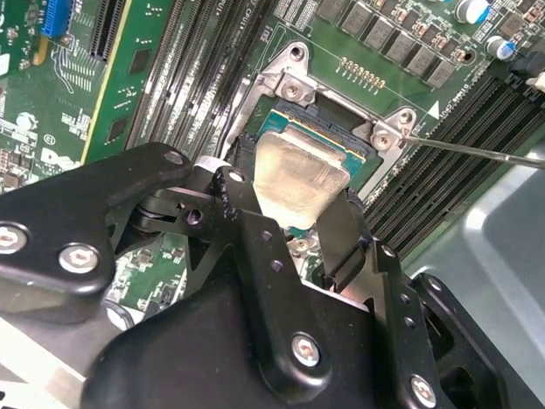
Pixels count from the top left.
[request] What's the camera depth reading for the cpu at (295, 172)? In cm, please.
[reply] 14.5 cm
[request] Need depth of point (330, 367) from the camera. In cm, please.
[reply] 6.2 cm
[request] the depth at point (295, 243)? In cm, please.
[reply] 18.7 cm
